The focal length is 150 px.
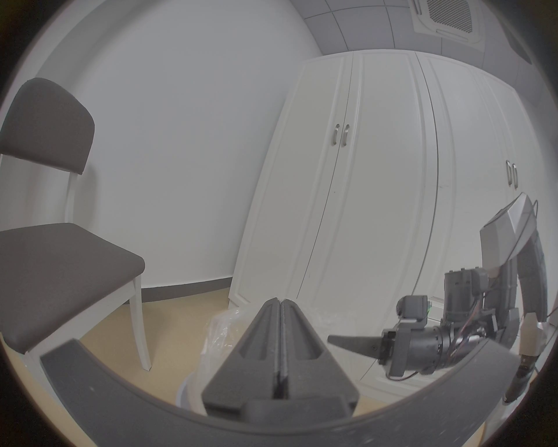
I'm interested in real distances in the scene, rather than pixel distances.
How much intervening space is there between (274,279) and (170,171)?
2.315 ft

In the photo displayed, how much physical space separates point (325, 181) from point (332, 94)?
0.517m

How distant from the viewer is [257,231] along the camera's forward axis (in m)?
0.760

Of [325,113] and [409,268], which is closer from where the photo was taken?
[409,268]

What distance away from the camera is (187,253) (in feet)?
2.497

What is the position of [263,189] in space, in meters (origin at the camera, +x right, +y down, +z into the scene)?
(-0.079, -0.182, 0.775)

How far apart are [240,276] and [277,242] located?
12.20 inches

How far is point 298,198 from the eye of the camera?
653mm

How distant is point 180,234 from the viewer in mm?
709

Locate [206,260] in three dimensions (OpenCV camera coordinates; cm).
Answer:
(-45.4, 23.0, 88.3)

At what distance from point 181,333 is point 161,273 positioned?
1.063 ft

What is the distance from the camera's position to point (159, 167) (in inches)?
21.49

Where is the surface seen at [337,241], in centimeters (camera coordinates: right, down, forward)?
(22.1, 6.5, 54.0)

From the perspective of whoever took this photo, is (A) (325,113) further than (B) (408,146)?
Yes

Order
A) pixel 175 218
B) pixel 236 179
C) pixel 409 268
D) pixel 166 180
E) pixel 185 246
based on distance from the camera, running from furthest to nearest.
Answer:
pixel 236 179 > pixel 185 246 > pixel 175 218 > pixel 166 180 > pixel 409 268

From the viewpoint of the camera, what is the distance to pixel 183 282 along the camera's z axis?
2.522ft

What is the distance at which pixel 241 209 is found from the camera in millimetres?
1016

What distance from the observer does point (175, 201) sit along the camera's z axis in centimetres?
65.1

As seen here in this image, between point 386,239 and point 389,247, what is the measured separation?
32 millimetres

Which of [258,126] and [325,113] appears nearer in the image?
[325,113]

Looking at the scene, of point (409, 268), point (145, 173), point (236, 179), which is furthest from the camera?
point (236, 179)

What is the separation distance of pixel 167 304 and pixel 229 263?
496 mm

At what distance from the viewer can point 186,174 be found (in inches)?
25.90
